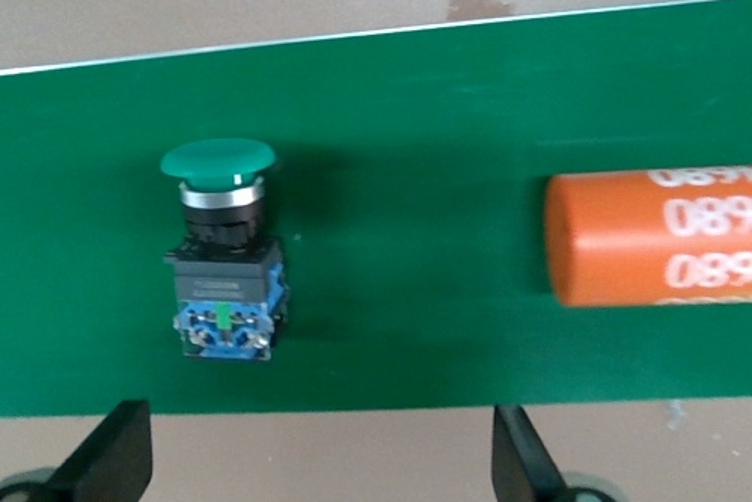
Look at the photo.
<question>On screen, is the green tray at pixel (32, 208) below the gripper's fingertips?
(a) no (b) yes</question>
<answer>(a) no</answer>
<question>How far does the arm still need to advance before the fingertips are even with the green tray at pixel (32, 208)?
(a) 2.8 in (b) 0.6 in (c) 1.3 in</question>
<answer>(a) 2.8 in</answer>
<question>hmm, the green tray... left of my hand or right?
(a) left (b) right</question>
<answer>(a) left</answer>
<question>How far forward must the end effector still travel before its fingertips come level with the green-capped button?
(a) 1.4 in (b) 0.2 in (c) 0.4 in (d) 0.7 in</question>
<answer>(a) 1.4 in</answer>
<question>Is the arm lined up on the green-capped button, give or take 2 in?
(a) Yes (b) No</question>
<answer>(b) No</answer>
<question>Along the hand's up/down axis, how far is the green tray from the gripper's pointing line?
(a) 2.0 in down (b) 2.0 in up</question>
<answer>(b) 2.0 in up</answer>
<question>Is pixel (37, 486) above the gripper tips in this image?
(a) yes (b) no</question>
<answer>(b) no</answer>
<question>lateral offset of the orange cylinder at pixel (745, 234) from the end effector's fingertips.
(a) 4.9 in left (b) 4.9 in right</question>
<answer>(b) 4.9 in right</answer>
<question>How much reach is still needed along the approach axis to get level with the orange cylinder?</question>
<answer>0.5 in</answer>
